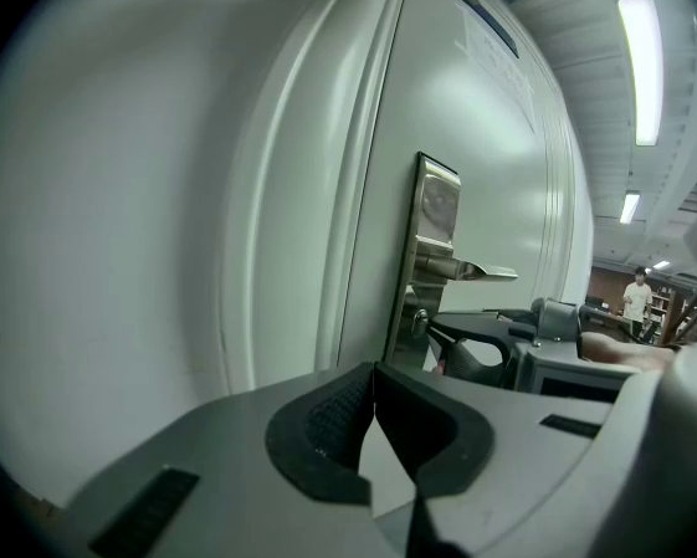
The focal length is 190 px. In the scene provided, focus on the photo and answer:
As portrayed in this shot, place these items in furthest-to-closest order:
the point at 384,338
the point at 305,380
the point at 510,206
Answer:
the point at 510,206, the point at 384,338, the point at 305,380

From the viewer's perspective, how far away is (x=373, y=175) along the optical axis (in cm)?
17.1

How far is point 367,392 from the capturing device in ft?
0.302

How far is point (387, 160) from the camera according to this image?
17.2cm

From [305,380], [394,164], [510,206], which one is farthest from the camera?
[510,206]

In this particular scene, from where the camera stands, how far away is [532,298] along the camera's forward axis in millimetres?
394

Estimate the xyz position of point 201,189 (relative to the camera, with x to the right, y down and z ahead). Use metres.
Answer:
(-0.115, -0.067, 0.118)

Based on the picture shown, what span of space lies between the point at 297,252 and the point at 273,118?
4.16 inches

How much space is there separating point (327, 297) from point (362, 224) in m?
0.079

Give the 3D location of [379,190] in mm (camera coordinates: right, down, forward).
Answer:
(30, -90, 177)

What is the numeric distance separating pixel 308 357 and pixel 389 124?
25.7cm

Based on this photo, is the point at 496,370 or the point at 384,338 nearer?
the point at 496,370

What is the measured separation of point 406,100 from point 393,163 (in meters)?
0.091

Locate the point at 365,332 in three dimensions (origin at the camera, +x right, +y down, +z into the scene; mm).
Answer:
(19, 60, 206)

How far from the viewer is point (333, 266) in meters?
0.173

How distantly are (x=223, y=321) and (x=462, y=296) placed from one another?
0.975 feet

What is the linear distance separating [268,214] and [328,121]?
0.096 m

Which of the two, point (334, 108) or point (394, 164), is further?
point (394, 164)

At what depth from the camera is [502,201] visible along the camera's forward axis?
0.256 metres

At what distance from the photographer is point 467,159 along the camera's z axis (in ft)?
0.685

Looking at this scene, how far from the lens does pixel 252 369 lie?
149mm

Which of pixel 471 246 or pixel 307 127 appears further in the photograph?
pixel 471 246

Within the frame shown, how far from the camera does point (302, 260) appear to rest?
0.504 ft
